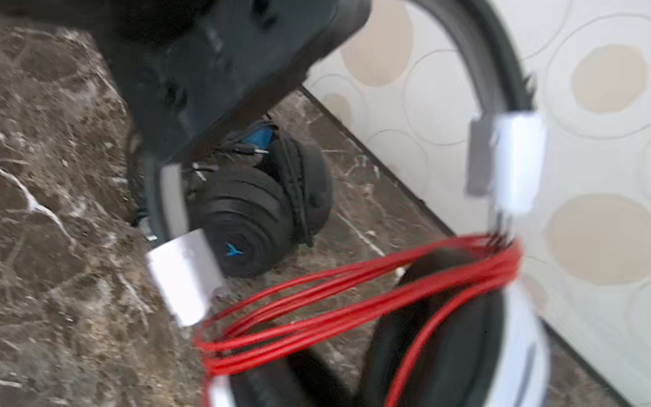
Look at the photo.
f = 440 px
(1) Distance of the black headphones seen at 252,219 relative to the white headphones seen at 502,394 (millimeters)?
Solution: Roughly 250 mm in a straight line.
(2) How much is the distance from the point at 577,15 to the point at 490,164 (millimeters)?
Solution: ~335 mm
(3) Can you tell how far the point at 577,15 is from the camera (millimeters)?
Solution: Somewhere near 450 mm.
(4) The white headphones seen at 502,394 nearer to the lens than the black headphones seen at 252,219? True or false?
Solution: true
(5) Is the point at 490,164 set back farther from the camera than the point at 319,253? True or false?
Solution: false
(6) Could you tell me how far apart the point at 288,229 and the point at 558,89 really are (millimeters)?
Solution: Approximately 300 mm.
